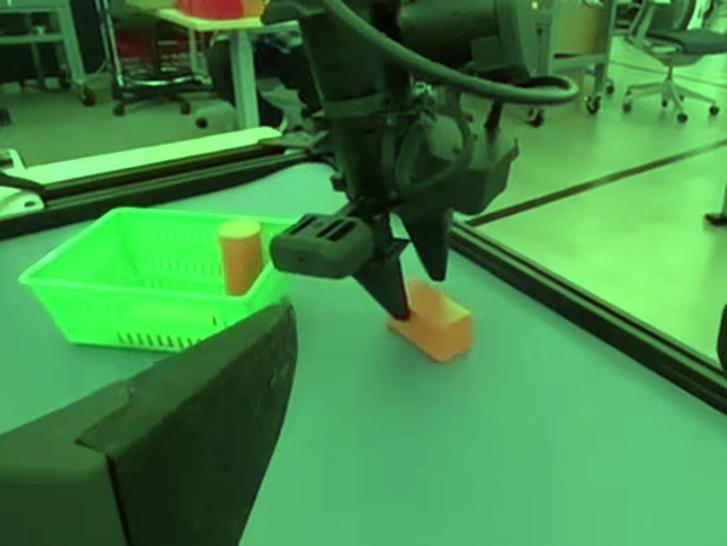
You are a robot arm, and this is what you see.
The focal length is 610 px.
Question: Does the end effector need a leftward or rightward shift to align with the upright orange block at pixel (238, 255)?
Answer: left

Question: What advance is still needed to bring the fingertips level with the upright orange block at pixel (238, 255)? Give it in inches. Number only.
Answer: 11.7

